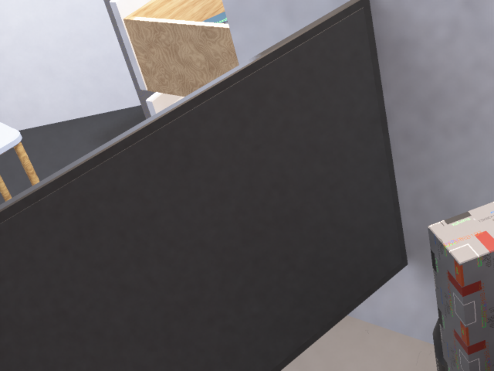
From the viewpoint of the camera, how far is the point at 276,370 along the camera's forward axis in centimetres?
77.1

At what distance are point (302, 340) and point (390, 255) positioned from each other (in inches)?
5.55

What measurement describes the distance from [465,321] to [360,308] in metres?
0.364

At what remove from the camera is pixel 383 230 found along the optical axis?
80.6cm

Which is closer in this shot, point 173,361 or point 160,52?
point 173,361

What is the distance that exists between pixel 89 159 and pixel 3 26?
286.8 centimetres

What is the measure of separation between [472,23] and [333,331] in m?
0.486

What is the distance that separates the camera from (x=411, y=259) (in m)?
0.857

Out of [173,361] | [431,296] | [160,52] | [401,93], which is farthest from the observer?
[160,52]

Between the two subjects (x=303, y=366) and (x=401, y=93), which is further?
(x=303, y=366)

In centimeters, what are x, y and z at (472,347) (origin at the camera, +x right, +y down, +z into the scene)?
(19.2, 13.7, 63.2)

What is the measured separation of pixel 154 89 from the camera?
99.1 cm

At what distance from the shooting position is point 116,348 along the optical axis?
0.625 metres

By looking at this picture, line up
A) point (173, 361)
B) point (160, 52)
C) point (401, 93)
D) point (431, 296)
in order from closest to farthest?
point (173, 361) → point (401, 93) → point (431, 296) → point (160, 52)

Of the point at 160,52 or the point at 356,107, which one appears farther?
the point at 160,52

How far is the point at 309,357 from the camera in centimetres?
95.6

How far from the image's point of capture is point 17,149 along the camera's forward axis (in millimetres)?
2406

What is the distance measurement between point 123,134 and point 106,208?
58 millimetres

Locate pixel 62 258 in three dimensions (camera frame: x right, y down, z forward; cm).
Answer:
(-13.9, 5.5, 56.2)

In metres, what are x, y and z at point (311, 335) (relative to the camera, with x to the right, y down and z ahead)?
(0.068, 0.159, 0.788)

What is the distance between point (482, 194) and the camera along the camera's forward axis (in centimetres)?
73.8

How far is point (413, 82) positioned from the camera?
27.86 inches

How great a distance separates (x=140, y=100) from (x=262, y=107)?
6.129 feet
